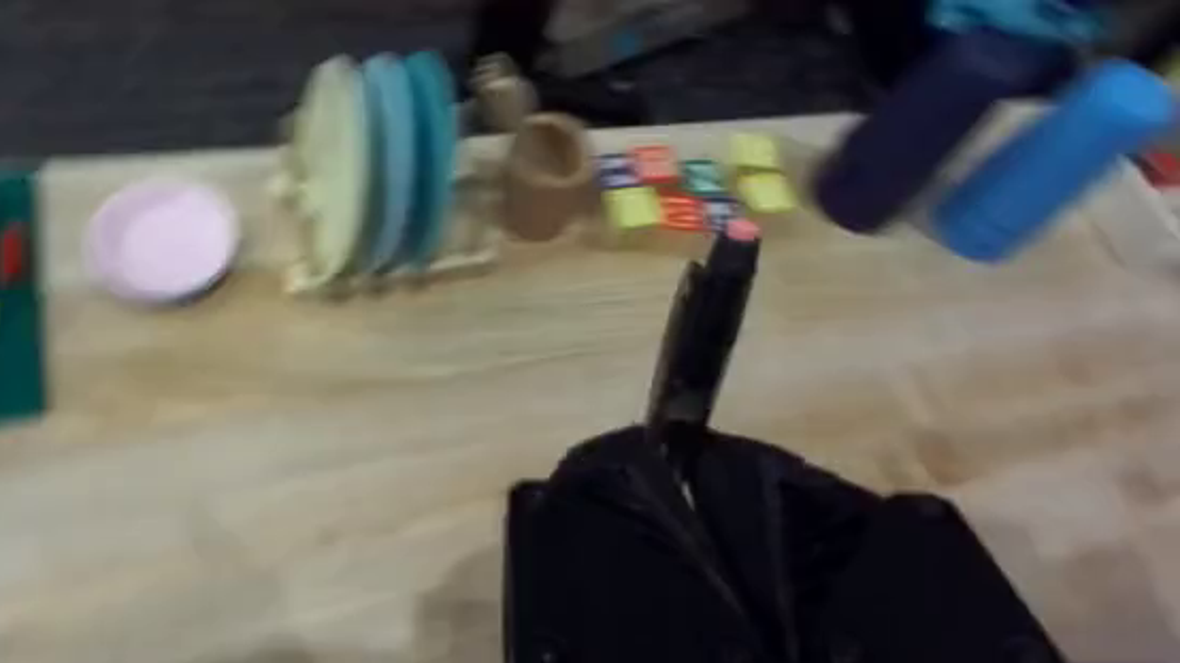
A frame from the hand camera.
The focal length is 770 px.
Q1. Is the breadth of the pink plate smaller than 60 mm?
A1. no

Q2. At what distance from the camera does the pink plate appear? Reply in plain English.
A2. Close to 458 mm.

